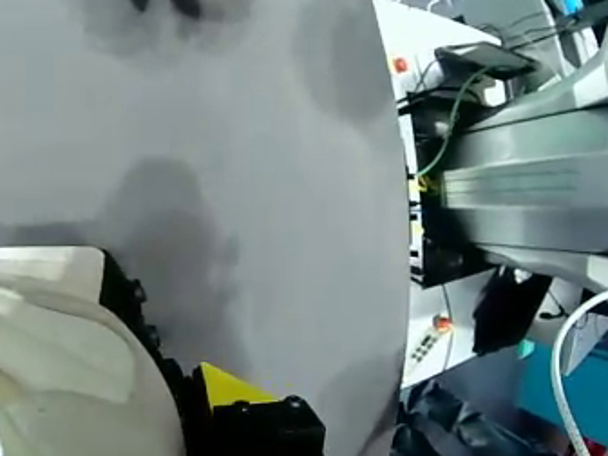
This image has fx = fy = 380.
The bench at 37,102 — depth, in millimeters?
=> The camera is 268 millimeters from the bench at 37,102.
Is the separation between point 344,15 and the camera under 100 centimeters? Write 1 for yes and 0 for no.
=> 1
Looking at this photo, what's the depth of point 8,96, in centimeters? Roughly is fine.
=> It's roughly 25 centimeters from the lens.
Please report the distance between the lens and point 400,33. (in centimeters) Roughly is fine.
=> It's about 74 centimeters away.
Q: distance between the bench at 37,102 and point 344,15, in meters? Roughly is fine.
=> About 0.36 meters, straight-line.
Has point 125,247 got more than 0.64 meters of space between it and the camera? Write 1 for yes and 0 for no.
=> 0
